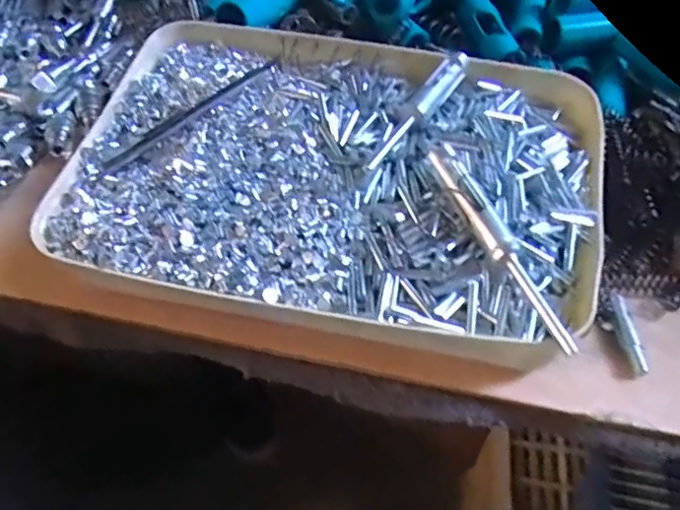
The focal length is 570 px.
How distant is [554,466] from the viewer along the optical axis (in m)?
0.613

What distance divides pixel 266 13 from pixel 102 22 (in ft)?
0.667

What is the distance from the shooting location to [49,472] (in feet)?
2.239

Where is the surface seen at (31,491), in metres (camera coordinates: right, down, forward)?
(-0.366, 0.280, 0.670)

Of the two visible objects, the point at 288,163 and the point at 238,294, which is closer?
the point at 238,294

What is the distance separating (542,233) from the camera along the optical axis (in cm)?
32.1

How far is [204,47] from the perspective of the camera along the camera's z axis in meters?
0.447

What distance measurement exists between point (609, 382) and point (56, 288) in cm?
34.2

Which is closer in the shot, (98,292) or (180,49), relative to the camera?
(98,292)

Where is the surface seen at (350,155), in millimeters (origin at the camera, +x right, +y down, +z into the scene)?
(7, -63, 356)

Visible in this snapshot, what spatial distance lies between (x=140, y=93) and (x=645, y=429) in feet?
1.261

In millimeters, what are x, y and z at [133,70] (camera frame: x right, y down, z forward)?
(-152, -136, 416)

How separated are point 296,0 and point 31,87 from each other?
0.240 m

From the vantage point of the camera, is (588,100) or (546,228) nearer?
(546,228)

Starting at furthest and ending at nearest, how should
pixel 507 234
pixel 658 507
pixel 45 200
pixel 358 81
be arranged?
pixel 658 507
pixel 358 81
pixel 45 200
pixel 507 234

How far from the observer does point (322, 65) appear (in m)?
0.412

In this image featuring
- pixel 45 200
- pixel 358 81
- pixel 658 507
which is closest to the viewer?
pixel 45 200

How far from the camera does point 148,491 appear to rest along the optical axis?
2.445ft

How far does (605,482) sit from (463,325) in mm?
294

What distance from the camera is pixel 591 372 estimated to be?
0.324 metres

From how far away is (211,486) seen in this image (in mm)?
780

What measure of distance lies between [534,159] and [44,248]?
0.302 metres

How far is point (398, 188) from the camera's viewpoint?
1.105 ft
